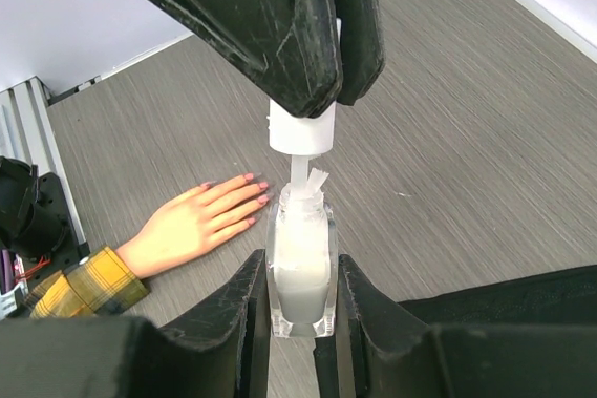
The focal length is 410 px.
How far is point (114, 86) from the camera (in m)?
0.64
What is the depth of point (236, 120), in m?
0.58
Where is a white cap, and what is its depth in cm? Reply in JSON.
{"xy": [294, 134], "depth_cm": 9.9}
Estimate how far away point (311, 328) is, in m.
0.13
